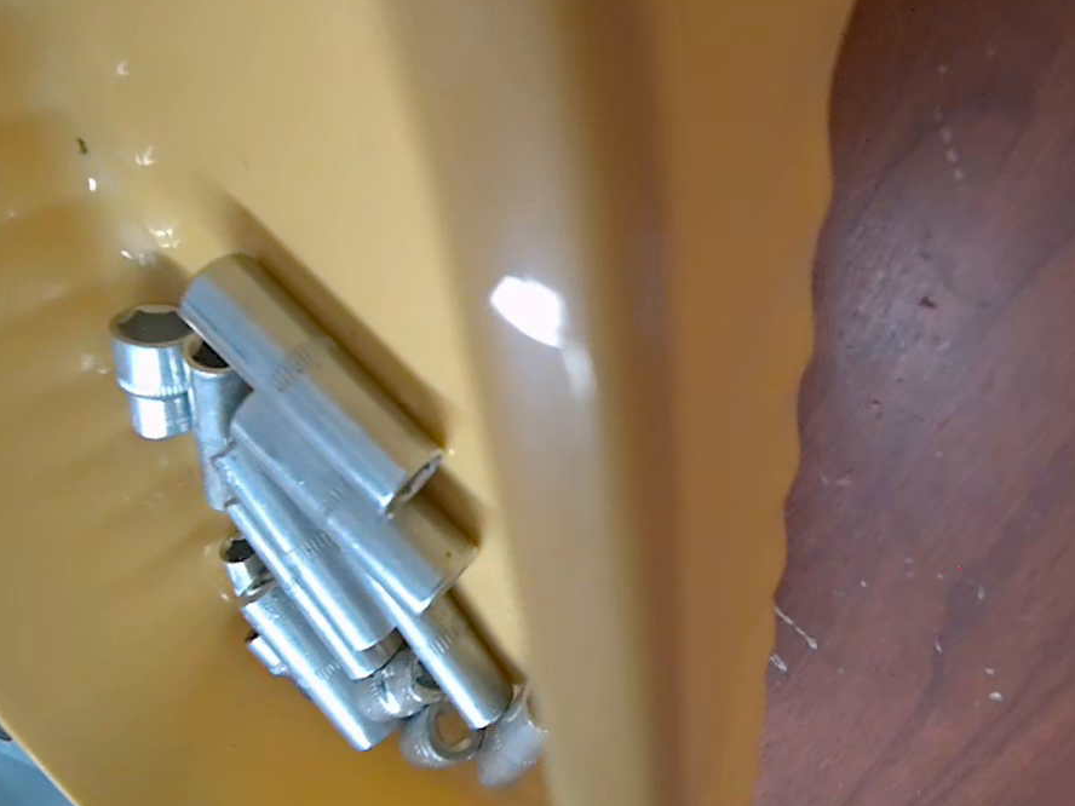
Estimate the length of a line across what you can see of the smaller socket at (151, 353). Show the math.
Actual size: about 3.0 cm
Opposite edges: (151, 305), (151, 439)
Size in pixels = 439 - 305 = 134 px
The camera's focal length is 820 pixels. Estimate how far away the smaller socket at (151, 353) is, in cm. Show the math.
Distance from the camera = focal length * actual size / size in pixels = 820 * 3.0 / 134 = 18.4 cm
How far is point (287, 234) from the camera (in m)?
0.146
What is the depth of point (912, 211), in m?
0.114
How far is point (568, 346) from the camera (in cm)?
5.6
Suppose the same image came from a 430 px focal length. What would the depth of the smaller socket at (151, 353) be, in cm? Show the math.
Distance from the camera = focal length * actual size / size in pixels = 430 * 3.0 / 134 = 9.6 cm
